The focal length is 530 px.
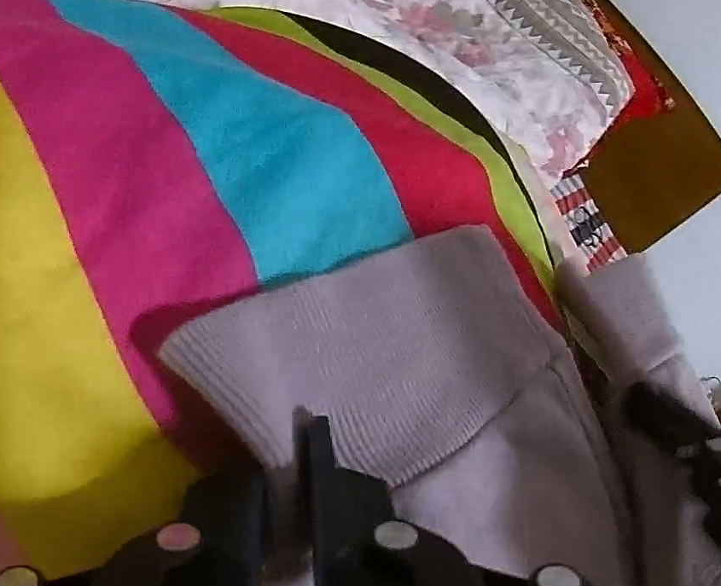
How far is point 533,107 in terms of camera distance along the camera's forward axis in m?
0.944

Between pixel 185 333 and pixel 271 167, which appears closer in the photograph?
pixel 185 333

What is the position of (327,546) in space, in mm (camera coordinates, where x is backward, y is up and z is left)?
(-78, -41, 4)

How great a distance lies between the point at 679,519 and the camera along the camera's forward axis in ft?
0.546

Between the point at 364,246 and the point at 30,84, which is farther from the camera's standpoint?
the point at 364,246

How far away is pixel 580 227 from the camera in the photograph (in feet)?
3.983

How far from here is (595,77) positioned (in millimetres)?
1020

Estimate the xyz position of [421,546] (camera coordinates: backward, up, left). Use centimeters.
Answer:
(-7.7, -4.0, -1.1)

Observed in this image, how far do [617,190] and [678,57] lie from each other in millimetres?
459

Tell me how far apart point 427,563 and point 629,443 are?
165 mm

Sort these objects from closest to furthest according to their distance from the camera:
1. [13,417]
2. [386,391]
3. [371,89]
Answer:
[13,417]
[386,391]
[371,89]

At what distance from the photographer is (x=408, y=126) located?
0.212 metres

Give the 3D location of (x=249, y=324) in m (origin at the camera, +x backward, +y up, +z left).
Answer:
(-0.118, -0.007, 0.025)

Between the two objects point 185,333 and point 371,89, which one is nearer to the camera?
point 185,333

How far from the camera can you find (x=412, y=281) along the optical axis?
16.1cm

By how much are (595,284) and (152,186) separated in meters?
0.214

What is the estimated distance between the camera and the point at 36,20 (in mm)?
136

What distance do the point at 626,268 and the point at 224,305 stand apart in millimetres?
221

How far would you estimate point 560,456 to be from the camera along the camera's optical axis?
0.165 meters

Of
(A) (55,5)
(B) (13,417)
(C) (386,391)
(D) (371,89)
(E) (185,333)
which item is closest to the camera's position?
(B) (13,417)

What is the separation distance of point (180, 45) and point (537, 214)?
21.6cm

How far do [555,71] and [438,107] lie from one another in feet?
2.924

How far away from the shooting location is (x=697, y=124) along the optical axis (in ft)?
4.044
